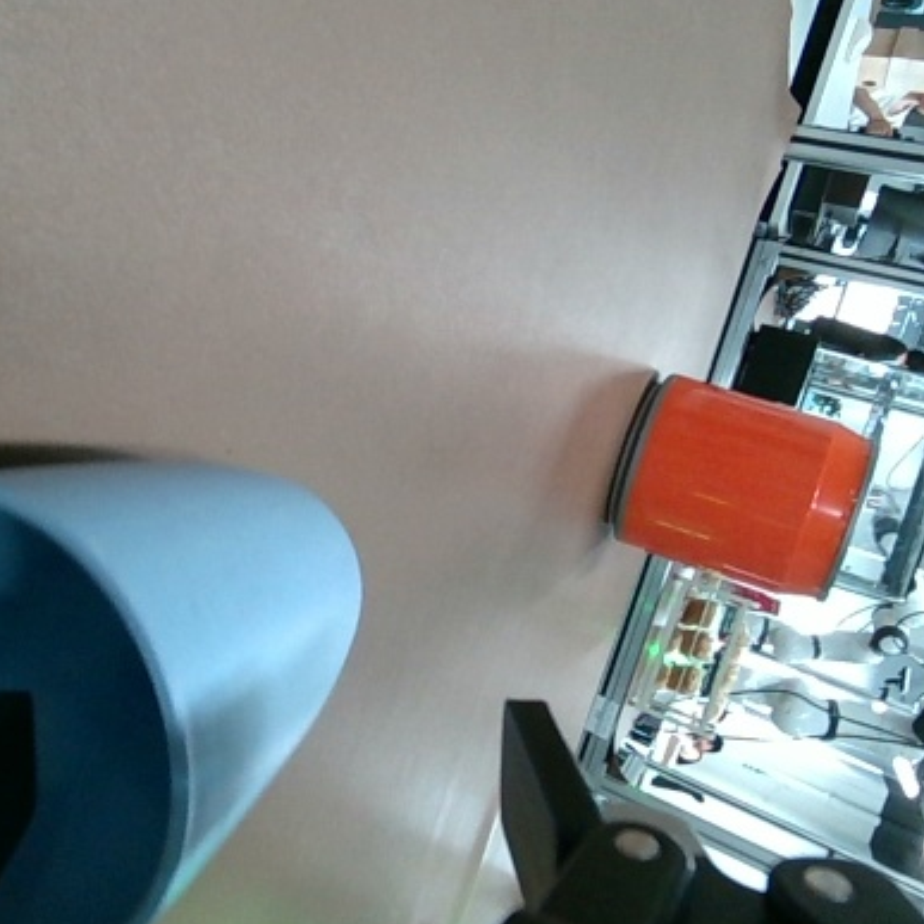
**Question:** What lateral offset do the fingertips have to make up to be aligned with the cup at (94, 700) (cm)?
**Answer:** left: 4.1 cm

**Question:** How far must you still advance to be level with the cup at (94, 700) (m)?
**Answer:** 0.038 m

